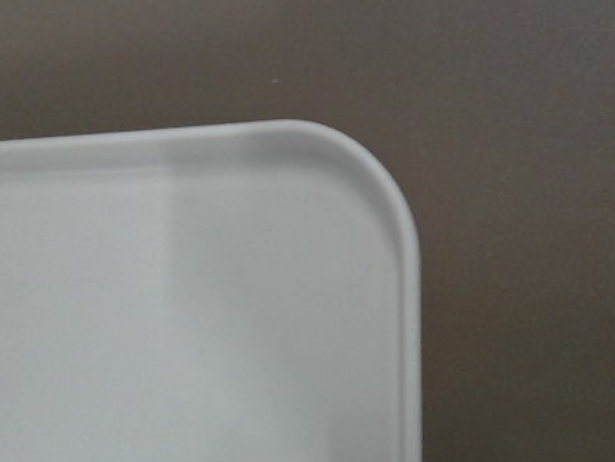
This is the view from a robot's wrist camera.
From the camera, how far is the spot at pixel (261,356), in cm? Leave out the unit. 21.2
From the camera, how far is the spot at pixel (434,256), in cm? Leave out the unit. 22.5
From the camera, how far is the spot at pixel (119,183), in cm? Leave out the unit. 23.5
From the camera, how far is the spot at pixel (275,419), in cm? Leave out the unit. 20.9
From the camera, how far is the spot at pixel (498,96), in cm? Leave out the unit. 21.2
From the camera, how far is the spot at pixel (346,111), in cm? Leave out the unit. 23.2
